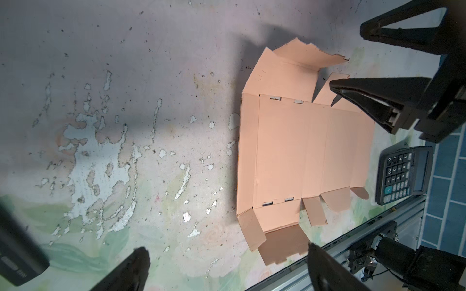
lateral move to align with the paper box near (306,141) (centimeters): right by 12.7
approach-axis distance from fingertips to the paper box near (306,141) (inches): 7.1
